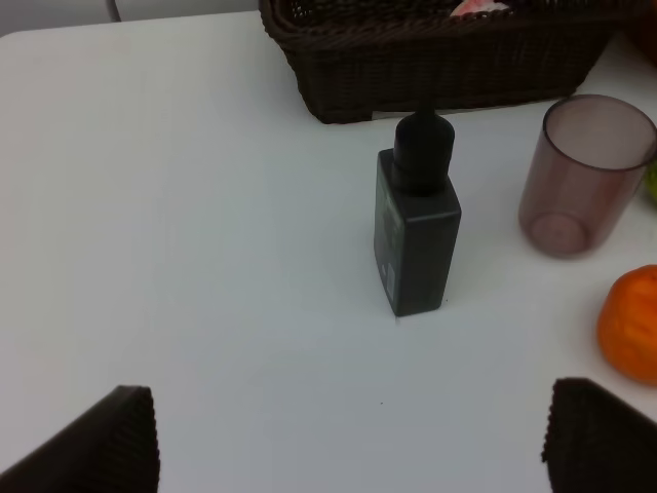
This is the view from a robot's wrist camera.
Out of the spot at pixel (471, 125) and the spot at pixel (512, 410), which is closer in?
The spot at pixel (512, 410)
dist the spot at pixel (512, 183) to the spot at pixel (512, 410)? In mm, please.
Roughly 198 millimeters
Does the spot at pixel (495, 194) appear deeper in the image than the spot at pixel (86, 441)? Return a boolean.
True
